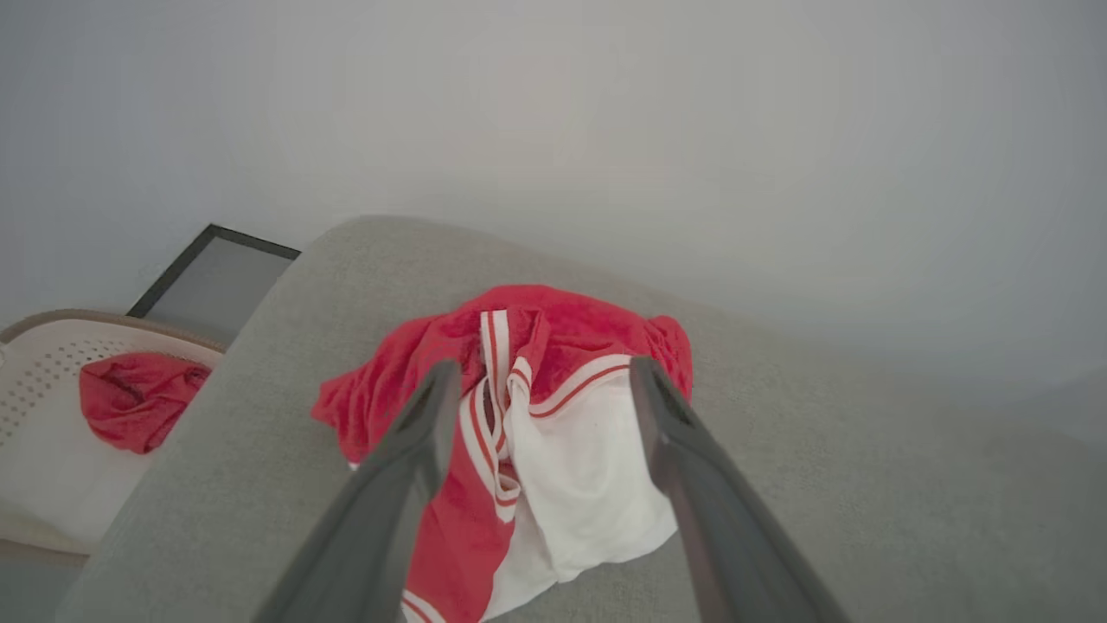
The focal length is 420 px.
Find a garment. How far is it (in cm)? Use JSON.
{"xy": [547, 507], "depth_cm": 20.6}
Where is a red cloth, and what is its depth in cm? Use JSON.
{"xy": [140, 386], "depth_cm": 46.0}
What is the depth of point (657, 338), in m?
0.300
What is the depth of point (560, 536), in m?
0.209
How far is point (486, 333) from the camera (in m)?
0.241
